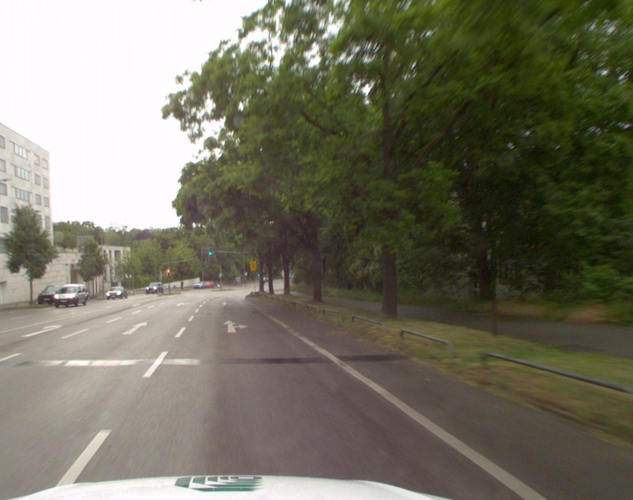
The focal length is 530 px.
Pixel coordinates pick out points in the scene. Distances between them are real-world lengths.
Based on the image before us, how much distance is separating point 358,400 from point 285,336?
813cm

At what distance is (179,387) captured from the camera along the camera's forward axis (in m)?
7.47

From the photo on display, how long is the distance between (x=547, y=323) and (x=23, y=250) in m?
37.4

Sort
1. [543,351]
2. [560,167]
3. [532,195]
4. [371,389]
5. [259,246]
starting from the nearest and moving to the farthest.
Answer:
[371,389]
[543,351]
[532,195]
[560,167]
[259,246]

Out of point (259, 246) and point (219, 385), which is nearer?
point (219, 385)

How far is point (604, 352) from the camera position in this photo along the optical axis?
10.7 m

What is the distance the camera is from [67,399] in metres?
6.52

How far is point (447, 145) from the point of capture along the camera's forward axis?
17578 millimetres

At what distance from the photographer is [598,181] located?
17.5 m

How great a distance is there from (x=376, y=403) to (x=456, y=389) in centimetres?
135

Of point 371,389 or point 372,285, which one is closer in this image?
point 371,389

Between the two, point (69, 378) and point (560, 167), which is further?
point (560, 167)

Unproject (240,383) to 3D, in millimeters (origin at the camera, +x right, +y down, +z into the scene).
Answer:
(-1193, 1993, 7899)

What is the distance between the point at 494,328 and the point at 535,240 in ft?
15.0

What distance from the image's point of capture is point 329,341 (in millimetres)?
13429

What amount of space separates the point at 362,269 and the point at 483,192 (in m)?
15.1

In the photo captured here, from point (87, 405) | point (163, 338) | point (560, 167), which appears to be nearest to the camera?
point (87, 405)

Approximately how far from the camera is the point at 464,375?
27.0 ft

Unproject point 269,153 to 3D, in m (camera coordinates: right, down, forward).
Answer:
(-1.28, -2.38, 13.46)

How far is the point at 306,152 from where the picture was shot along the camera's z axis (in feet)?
45.5

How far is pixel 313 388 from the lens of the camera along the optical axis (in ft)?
25.4

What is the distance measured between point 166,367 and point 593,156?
558 inches

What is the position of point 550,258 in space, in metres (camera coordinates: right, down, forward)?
(6.62, 0.28, 17.43)
